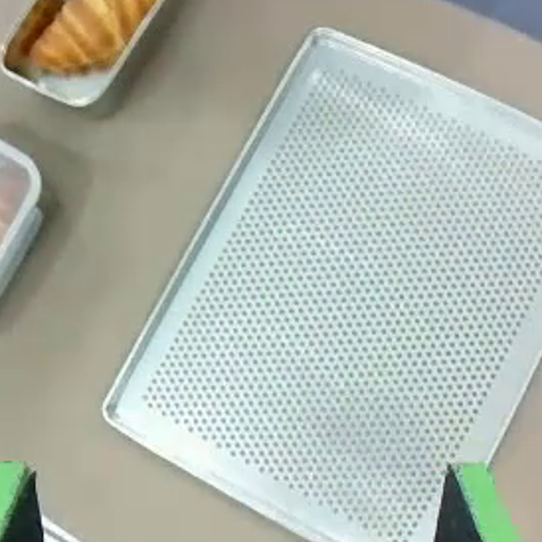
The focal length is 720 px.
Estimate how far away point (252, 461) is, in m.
0.587
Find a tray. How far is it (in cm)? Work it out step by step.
Position in the image: (359, 307)
Endpoints: (254, 509), (480, 94)
Apparent size = sqrt((480 - 254)^2 + (509 - 94)^2) = 473 px
Physical size: about 41.3 cm
Depth = focal length * physical size / apparent size = 720 * 41.3 / 473 = 62.9 cm
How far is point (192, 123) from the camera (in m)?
0.654
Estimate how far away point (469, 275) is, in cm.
58.4
